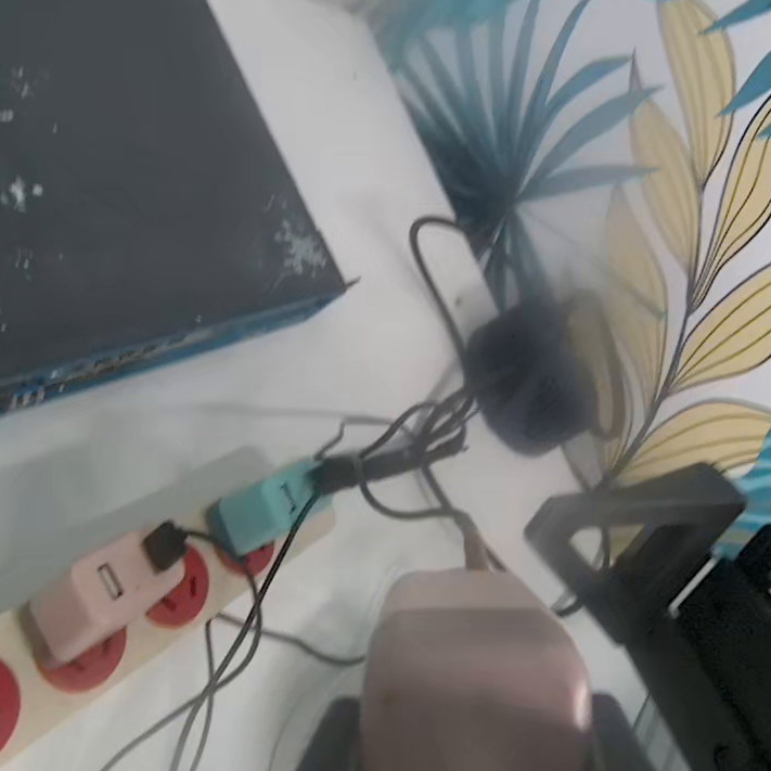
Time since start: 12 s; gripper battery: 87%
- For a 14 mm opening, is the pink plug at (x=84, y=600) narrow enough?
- no
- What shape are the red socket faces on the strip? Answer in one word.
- Round
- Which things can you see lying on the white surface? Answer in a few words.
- Power strip, plugs, cables, dark flat object
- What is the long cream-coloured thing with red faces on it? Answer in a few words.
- A power strip
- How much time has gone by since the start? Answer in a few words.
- 12 seconds
